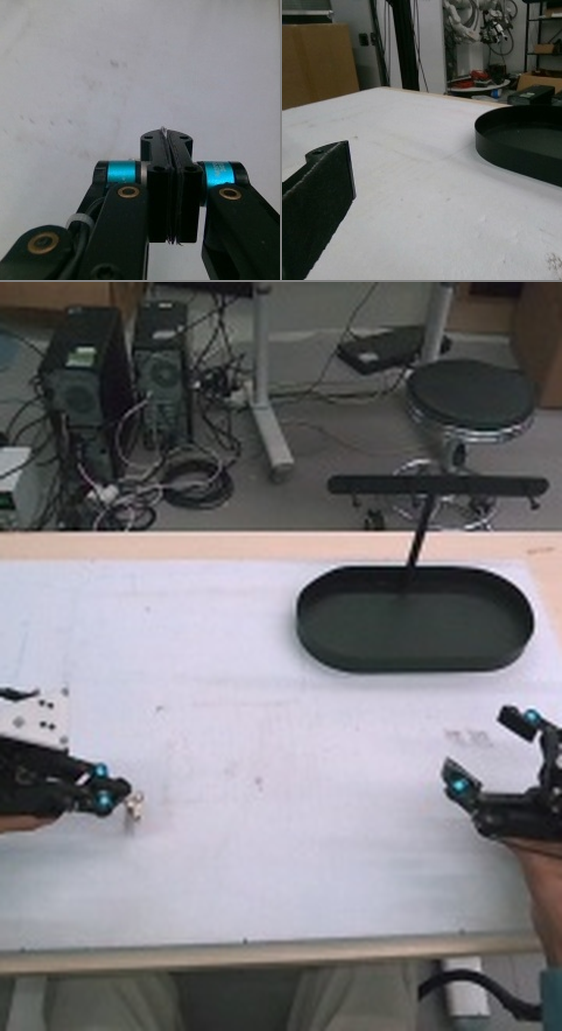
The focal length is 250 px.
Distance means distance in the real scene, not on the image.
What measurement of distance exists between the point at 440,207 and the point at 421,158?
0.332ft

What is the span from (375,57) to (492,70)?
1852 millimetres

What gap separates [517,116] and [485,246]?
9.93 inches

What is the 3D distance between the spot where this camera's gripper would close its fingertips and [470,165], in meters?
0.184

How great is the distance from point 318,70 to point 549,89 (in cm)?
169.6

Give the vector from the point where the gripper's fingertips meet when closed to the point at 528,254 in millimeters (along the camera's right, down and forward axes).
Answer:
(55, 74, 58)

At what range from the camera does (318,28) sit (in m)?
1.856

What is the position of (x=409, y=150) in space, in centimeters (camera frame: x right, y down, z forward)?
(-1.6, 1.3, 34.6)

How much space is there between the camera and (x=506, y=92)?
328.4 centimetres

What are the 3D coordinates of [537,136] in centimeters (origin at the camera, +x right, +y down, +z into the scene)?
(16.0, -0.4, 33.6)

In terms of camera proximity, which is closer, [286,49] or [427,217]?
[427,217]

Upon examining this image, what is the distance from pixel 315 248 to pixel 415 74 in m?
1.595

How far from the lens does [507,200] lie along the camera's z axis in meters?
0.225

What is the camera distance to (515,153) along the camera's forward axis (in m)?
0.254

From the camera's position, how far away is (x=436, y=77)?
2785 millimetres

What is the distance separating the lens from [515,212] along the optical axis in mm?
209

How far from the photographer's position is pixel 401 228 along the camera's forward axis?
0.694 feet

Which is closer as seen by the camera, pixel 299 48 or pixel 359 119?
pixel 359 119

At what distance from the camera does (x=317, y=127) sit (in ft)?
1.561

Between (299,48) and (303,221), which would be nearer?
(303,221)

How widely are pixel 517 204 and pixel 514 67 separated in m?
3.845

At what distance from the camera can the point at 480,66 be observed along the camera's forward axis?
3468 millimetres

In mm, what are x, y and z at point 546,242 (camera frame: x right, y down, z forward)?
(91, 75, 176)

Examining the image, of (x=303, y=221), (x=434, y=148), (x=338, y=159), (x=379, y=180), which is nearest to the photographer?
(x=303, y=221)

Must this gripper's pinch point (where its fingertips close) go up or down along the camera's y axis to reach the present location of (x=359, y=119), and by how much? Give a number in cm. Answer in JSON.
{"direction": "up", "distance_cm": 4.5}

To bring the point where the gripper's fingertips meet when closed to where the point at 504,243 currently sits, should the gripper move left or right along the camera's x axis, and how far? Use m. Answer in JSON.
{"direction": "right", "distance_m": 0.041}

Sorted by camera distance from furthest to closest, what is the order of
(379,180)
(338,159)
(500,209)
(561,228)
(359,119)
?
(359,119) > (379,180) > (500,209) > (561,228) > (338,159)
